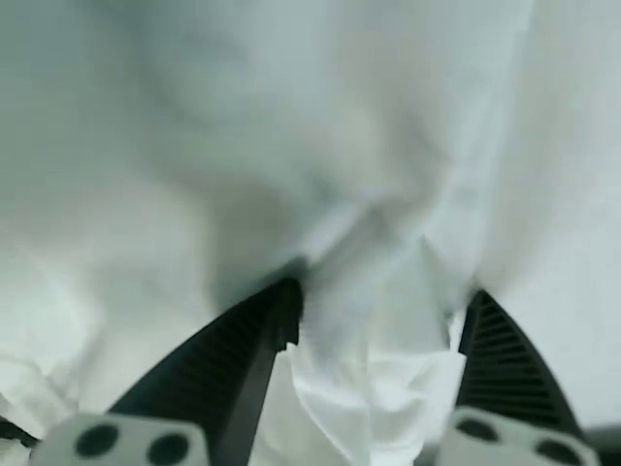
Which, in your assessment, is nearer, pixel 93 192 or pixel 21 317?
pixel 93 192

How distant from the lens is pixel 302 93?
4.06 inches

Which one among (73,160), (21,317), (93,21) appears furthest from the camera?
(21,317)

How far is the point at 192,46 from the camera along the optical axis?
0.10 meters

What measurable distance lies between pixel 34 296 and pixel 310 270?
0.304ft

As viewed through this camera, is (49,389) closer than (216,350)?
No

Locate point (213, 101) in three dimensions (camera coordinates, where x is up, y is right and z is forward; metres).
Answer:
(0.032, -0.025, 0.106)

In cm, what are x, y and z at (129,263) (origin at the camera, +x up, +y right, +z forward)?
(-0.9, -5.9, 13.7)

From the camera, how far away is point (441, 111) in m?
0.10

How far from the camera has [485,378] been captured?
0.09 meters

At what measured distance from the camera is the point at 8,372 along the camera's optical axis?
164mm

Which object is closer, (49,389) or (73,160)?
(73,160)

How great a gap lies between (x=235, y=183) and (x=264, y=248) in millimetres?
22

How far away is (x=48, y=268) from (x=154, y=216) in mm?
42

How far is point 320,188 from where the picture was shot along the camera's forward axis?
0.384 feet

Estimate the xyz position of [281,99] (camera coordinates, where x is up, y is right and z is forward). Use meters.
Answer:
(0.032, -0.009, 0.104)

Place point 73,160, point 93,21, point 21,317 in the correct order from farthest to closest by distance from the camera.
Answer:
1. point 21,317
2. point 73,160
3. point 93,21

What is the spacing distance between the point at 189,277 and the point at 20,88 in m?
0.07

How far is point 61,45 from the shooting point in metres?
0.10

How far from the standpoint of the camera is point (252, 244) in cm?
12.9

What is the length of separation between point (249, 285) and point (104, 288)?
0.05 meters

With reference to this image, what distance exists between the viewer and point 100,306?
147mm

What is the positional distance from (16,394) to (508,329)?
0.18 metres
